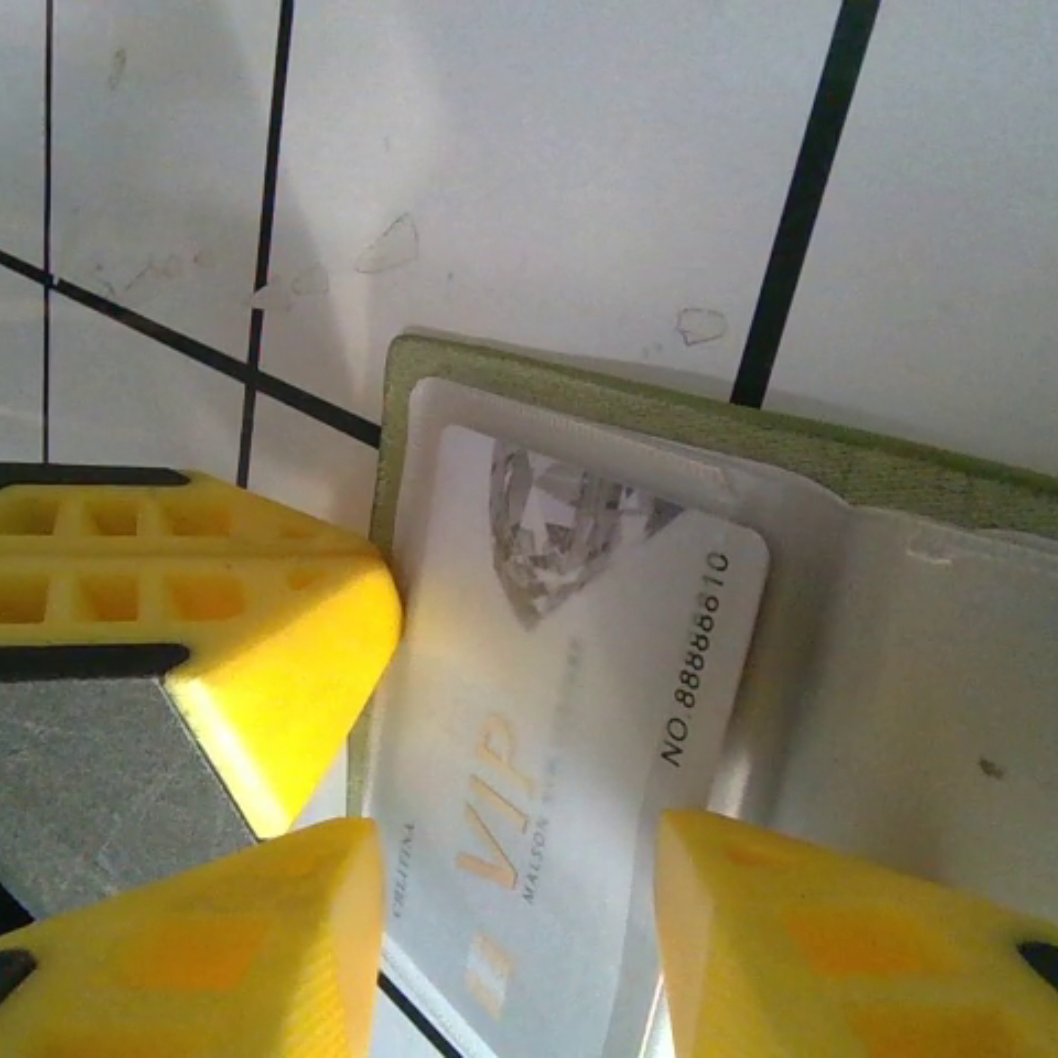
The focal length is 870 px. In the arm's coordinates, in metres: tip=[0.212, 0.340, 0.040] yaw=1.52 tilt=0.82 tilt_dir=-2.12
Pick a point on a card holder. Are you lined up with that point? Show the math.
Card holder: at (455, 362)
Where the gripper would land if lowered straight down: (616, 806)
Offset right in the image: about -0.032 m
Offset up in the image: about 0.056 m
Image right, in the arm's axes = (cos(yaw), sin(yaw)) = (cos(1.52), sin(1.52)) = (0.051, 0.999)
Image up, in the arm's axes = (-sin(yaw), cos(yaw)) = (-0.999, 0.051)
Move = offset right * image right + offset up * image up = -0.032 * (0.051, 0.999) + 0.056 * (-0.999, 0.051) = (-0.058, -0.029) m
New position = tip + move = (0.212, 0.340) + (-0.058, -0.029) = (0.154, 0.311) m
Length of the move = sqrt((-0.058)^2 + (-0.029)^2) = 0.065 m
Lined up (within 0.02 m)? 0.065 >= 0.02, so no
